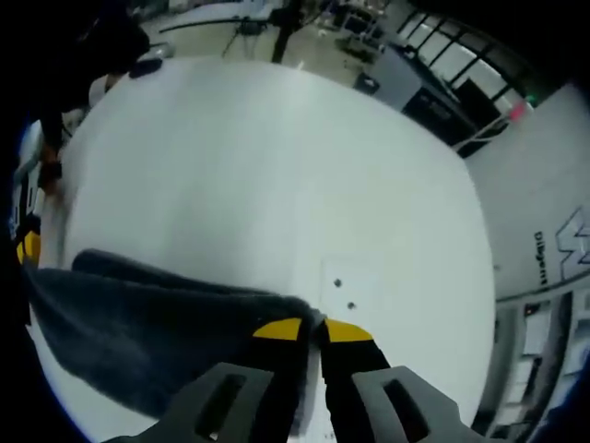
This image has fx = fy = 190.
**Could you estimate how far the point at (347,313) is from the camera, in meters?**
About 0.220 meters.

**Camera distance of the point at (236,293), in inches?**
Looks like 7.4 inches.

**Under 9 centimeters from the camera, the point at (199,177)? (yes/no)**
no

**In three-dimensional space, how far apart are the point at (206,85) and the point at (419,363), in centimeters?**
Straight line: 63.1 centimeters.

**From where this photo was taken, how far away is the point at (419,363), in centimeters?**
Roughly 22.8 centimeters.

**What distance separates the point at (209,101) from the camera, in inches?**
About 10.0 inches.

